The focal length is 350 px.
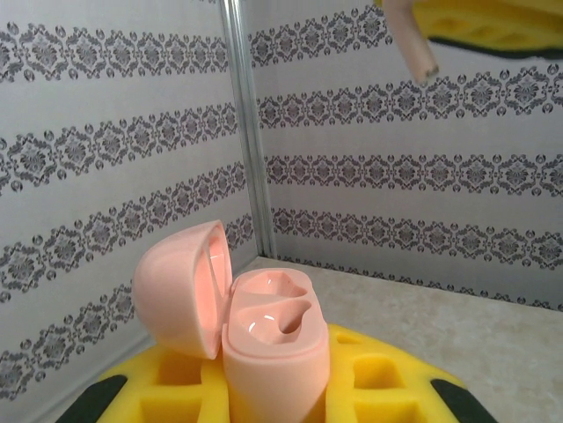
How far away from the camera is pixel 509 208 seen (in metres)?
0.595

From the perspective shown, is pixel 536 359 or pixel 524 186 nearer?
pixel 536 359

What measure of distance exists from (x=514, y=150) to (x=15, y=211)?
753 millimetres

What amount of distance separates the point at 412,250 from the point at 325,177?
24.1 centimetres

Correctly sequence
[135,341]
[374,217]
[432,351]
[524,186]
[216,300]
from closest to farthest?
1. [216,300]
2. [432,351]
3. [524,186]
4. [135,341]
5. [374,217]

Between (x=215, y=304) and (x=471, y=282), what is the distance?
0.728 metres

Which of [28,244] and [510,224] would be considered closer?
[28,244]

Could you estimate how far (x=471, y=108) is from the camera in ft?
1.886

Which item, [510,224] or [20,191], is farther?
[510,224]

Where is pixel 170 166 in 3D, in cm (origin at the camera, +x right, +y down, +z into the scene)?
(-20.2, -9.0, 66.2)

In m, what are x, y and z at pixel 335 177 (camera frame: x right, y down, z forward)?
(0.131, -0.080, 0.759)

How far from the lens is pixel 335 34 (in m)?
0.652

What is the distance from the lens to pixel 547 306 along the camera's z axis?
2.017 feet

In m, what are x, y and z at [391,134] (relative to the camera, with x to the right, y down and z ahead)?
(0.221, -0.153, 0.662)

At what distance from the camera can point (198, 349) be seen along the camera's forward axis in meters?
0.064

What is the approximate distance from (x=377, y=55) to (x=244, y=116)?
32.2cm

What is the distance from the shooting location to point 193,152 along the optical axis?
2.324 feet

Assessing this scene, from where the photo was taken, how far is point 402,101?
2.071ft

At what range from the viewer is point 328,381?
2.45 inches

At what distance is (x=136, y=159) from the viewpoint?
0.599m

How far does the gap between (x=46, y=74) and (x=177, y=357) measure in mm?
545

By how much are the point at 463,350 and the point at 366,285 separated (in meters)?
0.219

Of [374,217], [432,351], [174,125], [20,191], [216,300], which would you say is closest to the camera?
[216,300]
